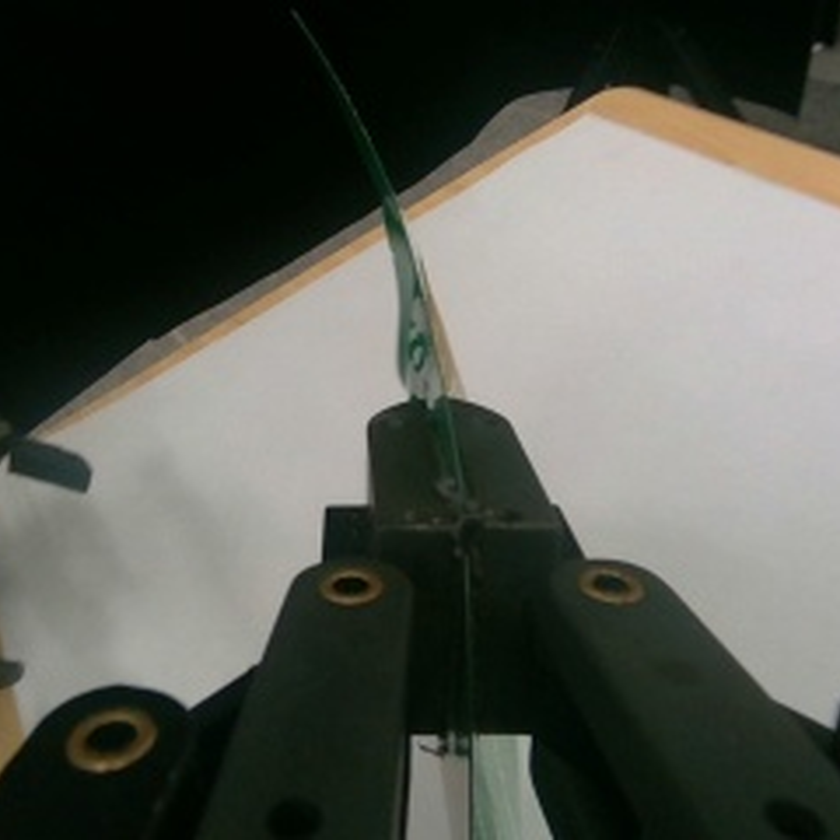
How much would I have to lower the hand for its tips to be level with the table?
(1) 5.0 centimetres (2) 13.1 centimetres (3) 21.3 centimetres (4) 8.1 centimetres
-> 3
